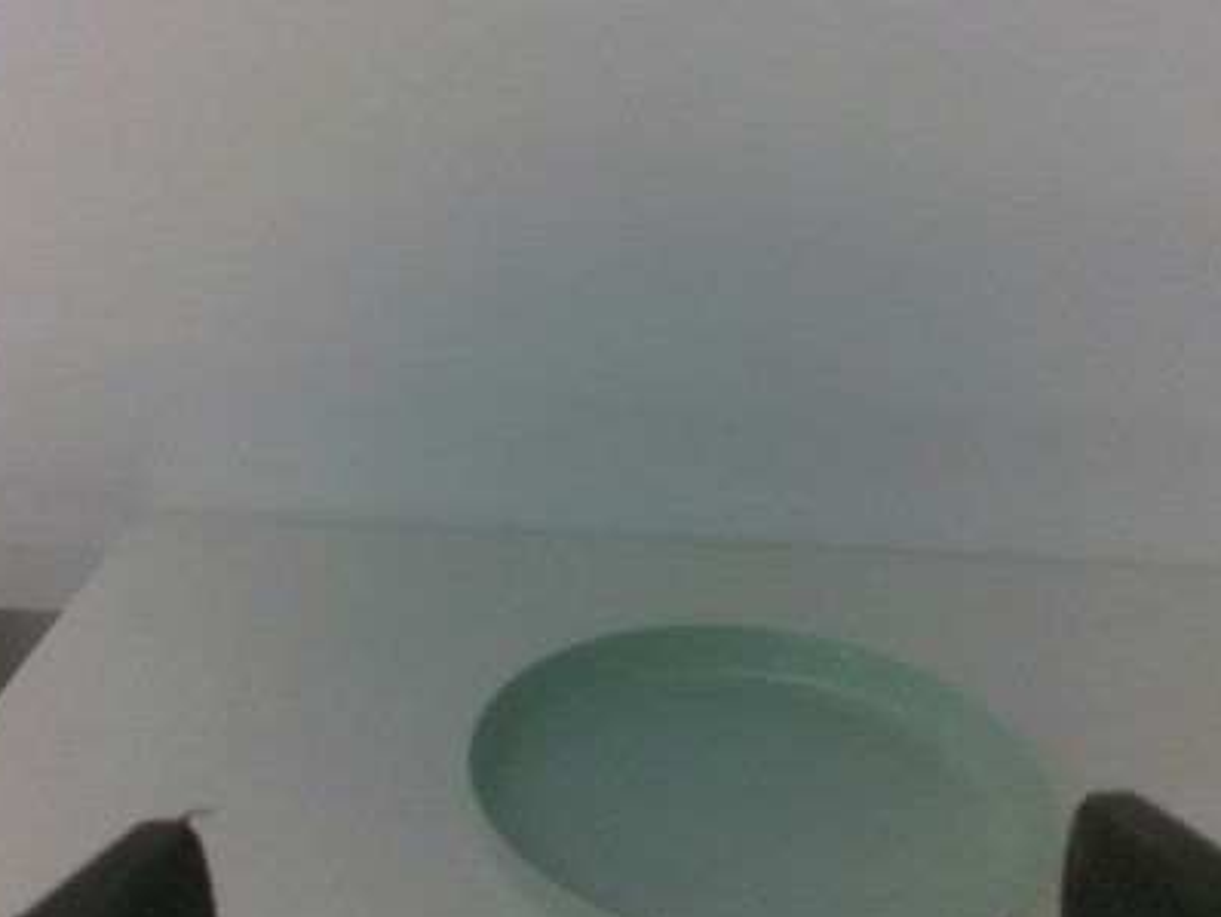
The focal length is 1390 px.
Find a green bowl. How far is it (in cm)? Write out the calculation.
Location: (765, 805)
Opposite edges: (483, 811), (1056, 811)
Span in the image = 1056 - 483 = 573 px
Physical span: about 18.9 cm
Depth = focal length * physical span / span in the image = 1390 * 18.9 / 573 = 45.8 cm
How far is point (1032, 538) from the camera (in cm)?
66.0
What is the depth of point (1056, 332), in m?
0.62
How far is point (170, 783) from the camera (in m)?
0.46
